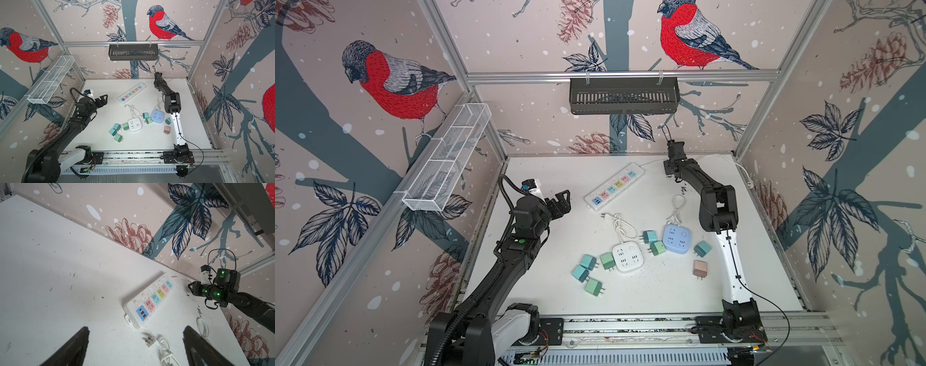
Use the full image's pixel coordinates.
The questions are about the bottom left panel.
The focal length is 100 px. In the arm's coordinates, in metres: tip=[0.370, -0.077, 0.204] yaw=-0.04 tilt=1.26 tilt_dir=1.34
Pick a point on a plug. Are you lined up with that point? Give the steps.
Plug: at (149, 341)
Spot straight below the gripper: (86, 355)
Offset right in the image ~ 0.157 m
Offset up in the image ~ 0.035 m
Image right, in the arm's axes = (cos(yaw), sin(yaw)) = (cos(-0.04), sin(-0.04)) = (0.999, -0.040)
Image up, in the arm's axes = (-sin(yaw), cos(yaw)) = (0.040, 0.999)
Move = offset right * image right + offset up * image up = 0.157 * (0.999, -0.040) + 0.035 * (0.040, 0.999) = (0.158, 0.029) m
New position = tip + move = (0.370, -0.077) + (0.158, 0.029) = (0.528, -0.048) m
Distance to move = sqrt(0.158**2 + 0.029**2) = 0.161 m
Lined up (within 0.02 m)? 0.161 >= 0.02, so no
